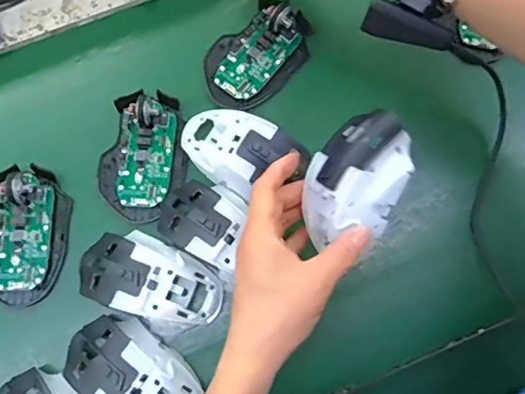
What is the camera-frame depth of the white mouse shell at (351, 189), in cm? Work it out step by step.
Edges: (390, 111), (318, 252)
Actual size across the line of sight ≈ 10.8 cm
Size in the image = √((390 - 318)² + (252 - 111)²) = 158 px
Focal length ≈ 490 px
Depth = focal length × actual size / size in the image = 490 × 10.8 / 158 = 33.5 cm
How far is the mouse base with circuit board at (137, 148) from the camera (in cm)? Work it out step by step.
Edges: (161, 92), (129, 221)
Actual size across the line of sight ≈ 11.8 cm
Size in the image = √((161 - 129)² + (221 - 92)²) = 133 px
Depth = focal length × actual size / size in the image = 490 × 11.8 / 133 = 43.5 cm
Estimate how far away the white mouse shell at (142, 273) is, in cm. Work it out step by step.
Edges: (82, 255), (223, 302)
Actual size across the line of sight ≈ 12.0 cm
Size in the image = √((223 - 82)² + (302 - 255)²) = 149 px
Depth = focal length × actual size / size in the image = 490 × 12.0 / 149 = 39.5 cm
